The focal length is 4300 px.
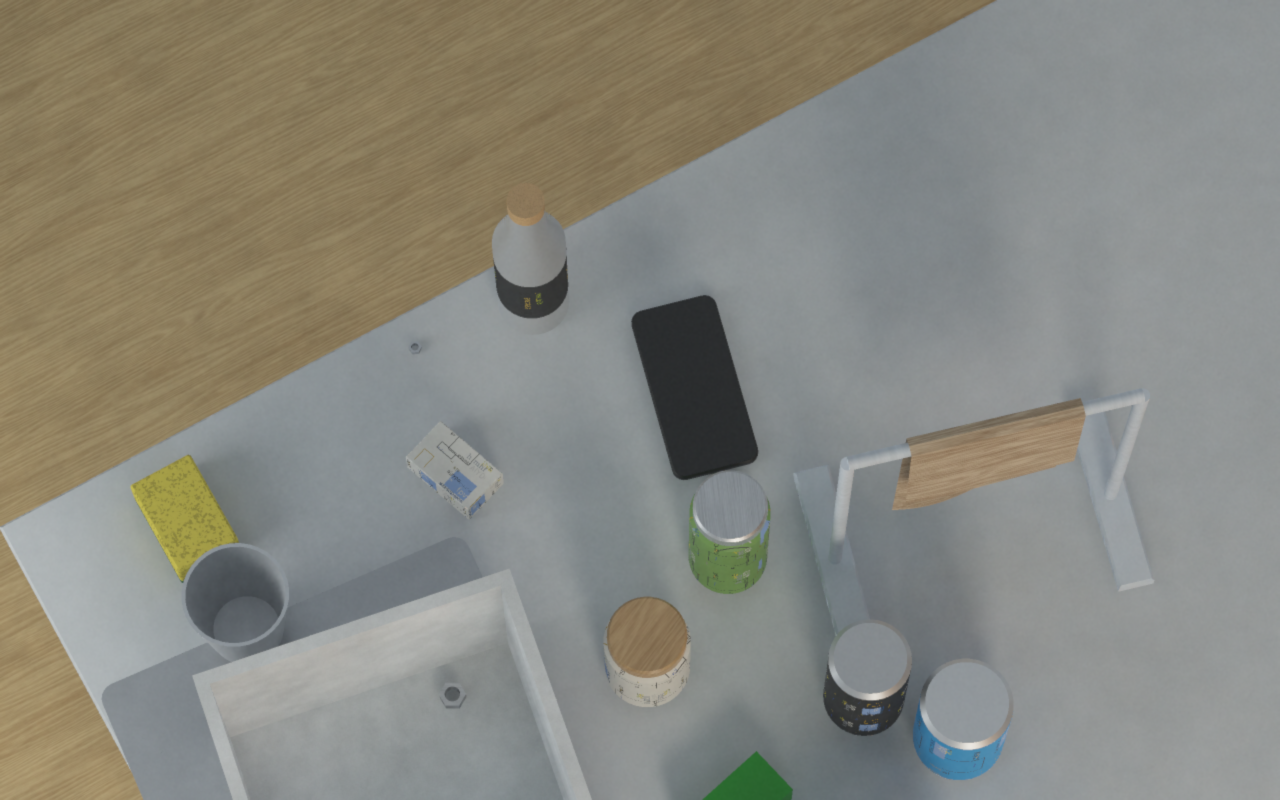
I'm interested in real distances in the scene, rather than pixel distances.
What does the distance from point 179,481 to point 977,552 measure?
65.8 cm

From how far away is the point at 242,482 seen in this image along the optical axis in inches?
140.34

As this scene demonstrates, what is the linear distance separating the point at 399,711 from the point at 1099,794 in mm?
571

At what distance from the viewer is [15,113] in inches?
172.96

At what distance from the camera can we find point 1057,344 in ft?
11.812

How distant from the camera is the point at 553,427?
3.579 metres

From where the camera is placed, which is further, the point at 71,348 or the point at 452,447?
the point at 71,348

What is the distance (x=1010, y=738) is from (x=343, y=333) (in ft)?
3.522

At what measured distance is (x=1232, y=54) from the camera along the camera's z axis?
12.088ft

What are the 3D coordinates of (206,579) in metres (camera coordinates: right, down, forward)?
(-0.349, 0.145, 3.467)

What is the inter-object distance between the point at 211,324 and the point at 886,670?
116.0cm

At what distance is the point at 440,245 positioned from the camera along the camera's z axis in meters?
4.345

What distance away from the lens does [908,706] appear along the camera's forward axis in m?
3.500

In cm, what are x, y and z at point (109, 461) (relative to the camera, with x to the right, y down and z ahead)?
(-52.7, 6.1, 427.2)

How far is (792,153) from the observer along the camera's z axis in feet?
11.998

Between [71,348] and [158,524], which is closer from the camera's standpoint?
[158,524]
